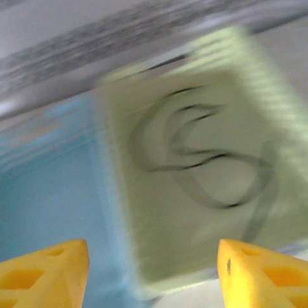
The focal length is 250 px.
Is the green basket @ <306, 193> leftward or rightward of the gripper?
right
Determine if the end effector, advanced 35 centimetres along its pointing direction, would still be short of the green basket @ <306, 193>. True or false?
False.
